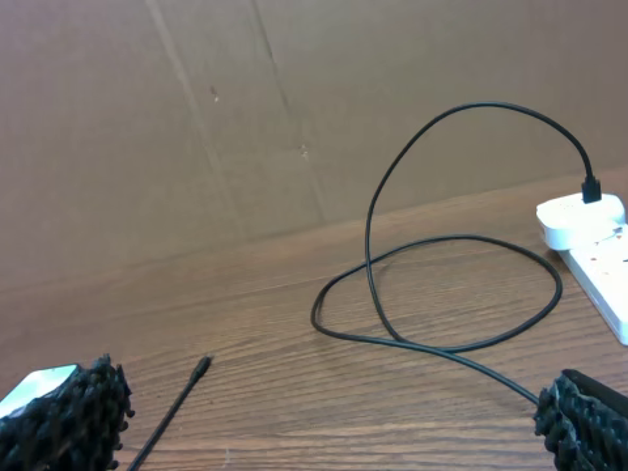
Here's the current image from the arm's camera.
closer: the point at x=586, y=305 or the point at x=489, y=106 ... the point at x=586, y=305
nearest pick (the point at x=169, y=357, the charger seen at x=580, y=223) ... the charger seen at x=580, y=223
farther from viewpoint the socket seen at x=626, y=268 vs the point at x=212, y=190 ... the point at x=212, y=190
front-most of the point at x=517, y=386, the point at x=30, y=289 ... the point at x=517, y=386
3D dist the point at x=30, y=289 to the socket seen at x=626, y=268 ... 0.937 meters
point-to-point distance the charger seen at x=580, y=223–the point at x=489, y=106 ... 0.239 meters
